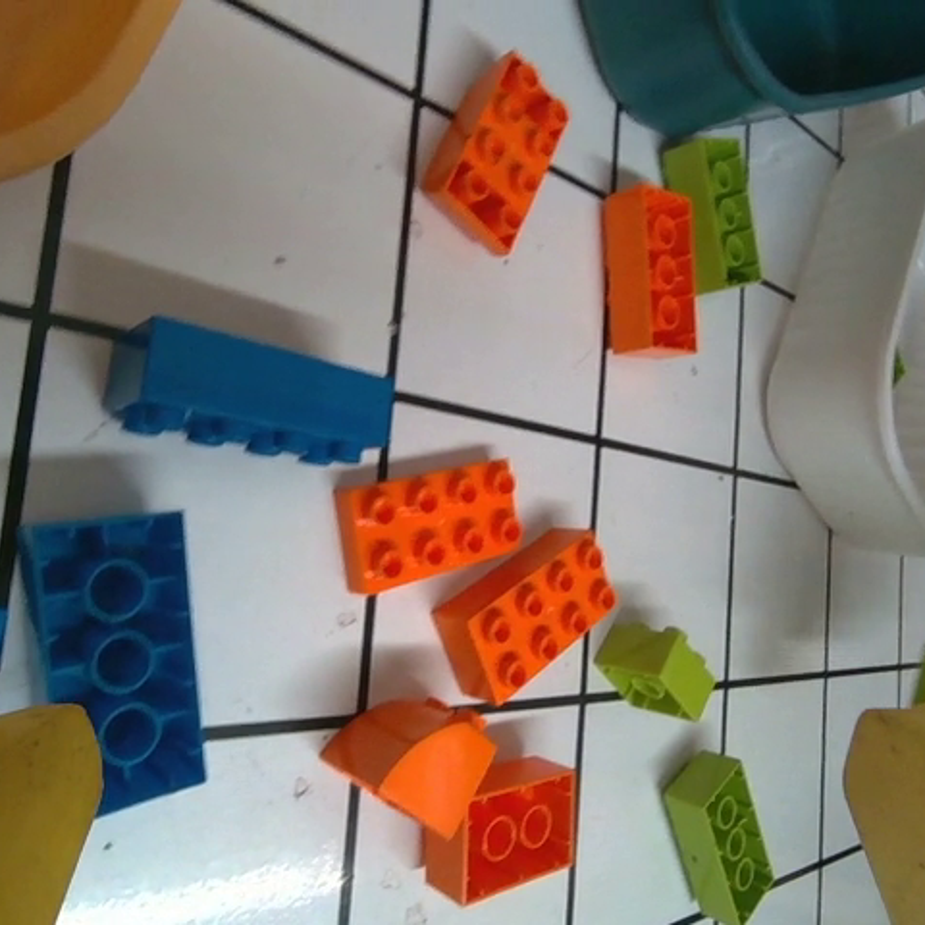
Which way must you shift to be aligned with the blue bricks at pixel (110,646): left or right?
left
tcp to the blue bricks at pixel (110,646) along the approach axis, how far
0.063 meters
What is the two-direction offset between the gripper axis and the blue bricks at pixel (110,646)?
0.079 meters left; 0.038 meters down
